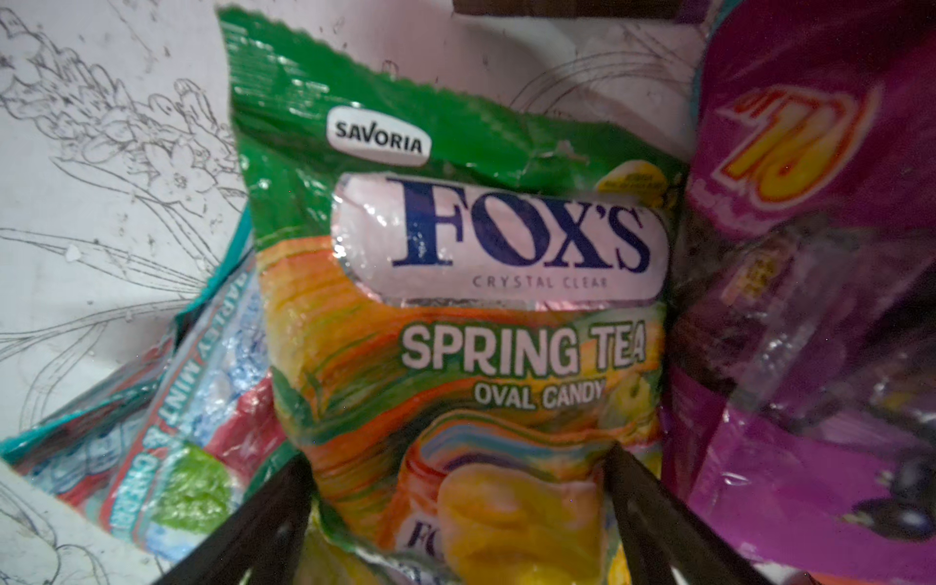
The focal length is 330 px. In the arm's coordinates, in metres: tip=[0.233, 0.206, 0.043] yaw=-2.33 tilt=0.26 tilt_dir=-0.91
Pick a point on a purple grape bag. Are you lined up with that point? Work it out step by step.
Purple grape bag: pixel (801, 413)
Spot straight below the gripper: (461, 474)
Offset right in the picture ≈ 0.083 m
Offset up in the picture ≈ 0.024 m
Picture right, in the arm's axes = (cos(yaw), sin(yaw)) = (cos(-2.33), sin(-2.33)) = (-0.688, -0.725)
Picture up, in the arm's axes = (-sin(yaw), cos(yaw)) = (0.725, -0.688)
Move = offset right · picture right + offset up · picture up = 0.083 · (-0.688, -0.725) + 0.024 · (0.725, -0.688) = (-0.040, -0.077) m
Goal = tip + move = (0.233, 0.206) + (-0.040, -0.077) = (0.193, 0.129) m
Length of the move = √((-0.040)² + (-0.077)²) = 0.087 m
Lined up (within 0.02 m)? 0.087 ≥ 0.02, so no
